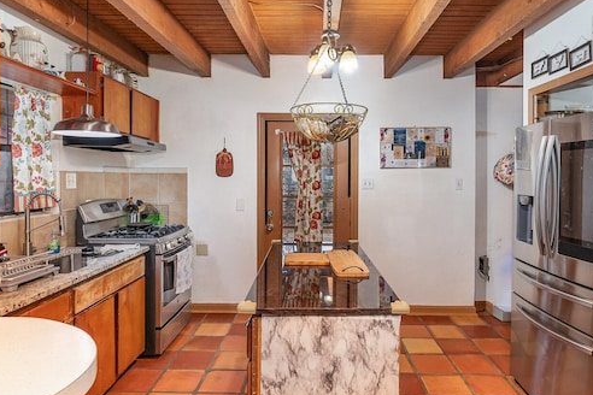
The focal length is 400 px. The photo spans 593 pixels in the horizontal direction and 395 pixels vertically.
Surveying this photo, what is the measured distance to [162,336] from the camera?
3.18 m

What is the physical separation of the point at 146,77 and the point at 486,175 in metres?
3.58

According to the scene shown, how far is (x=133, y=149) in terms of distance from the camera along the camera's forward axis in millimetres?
3579

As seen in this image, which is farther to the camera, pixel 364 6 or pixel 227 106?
pixel 227 106

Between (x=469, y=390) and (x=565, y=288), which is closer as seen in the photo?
(x=565, y=288)

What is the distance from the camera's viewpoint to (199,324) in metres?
3.83

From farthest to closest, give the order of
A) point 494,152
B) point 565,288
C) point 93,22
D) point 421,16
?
point 494,152 > point 93,22 > point 421,16 > point 565,288

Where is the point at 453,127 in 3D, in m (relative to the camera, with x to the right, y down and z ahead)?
(1.58, -0.71, 3.89)

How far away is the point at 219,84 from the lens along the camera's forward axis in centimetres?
401

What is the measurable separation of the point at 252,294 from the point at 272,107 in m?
2.52

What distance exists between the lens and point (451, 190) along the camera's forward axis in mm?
3945

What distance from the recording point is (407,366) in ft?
9.62

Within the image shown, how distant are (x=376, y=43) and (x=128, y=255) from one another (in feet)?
9.04

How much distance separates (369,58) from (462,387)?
2.96 m

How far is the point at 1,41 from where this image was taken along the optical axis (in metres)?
2.12

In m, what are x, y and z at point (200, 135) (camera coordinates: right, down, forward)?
(-0.96, -0.63, 4.03)

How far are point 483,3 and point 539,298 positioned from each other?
197 cm

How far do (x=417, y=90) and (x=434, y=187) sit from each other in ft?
3.23

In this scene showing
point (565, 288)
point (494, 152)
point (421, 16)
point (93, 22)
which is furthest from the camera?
point (494, 152)

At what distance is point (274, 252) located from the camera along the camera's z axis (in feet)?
9.19

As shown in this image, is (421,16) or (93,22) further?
(93,22)

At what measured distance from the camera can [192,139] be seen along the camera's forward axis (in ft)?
13.2

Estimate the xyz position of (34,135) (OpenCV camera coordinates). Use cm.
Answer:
(-180, -43, 279)
